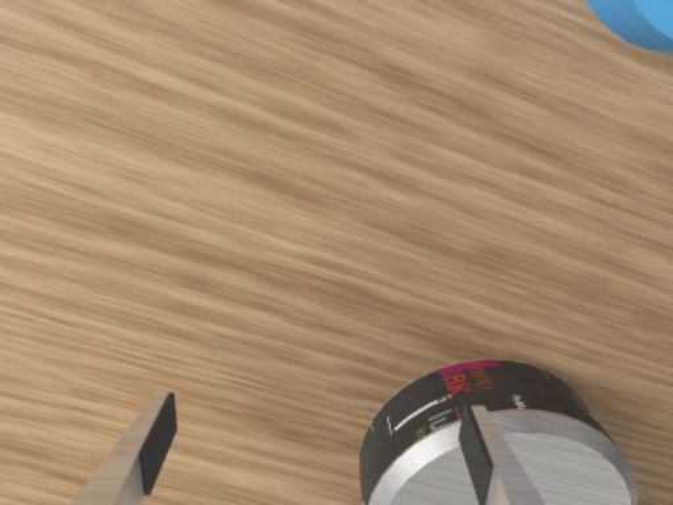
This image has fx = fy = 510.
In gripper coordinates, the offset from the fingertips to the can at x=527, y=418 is 5.8 cm to the right, 1.9 cm down and 2.2 cm forward.
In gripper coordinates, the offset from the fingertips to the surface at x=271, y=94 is 1.4 cm to the left, 6.6 cm up and 5.3 cm forward.
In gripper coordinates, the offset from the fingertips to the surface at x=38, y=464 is 10.4 cm to the left, 6.2 cm down and 4.9 cm forward.
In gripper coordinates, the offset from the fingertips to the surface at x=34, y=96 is 7.8 cm to the left, 6.5 cm up and 5.1 cm forward.
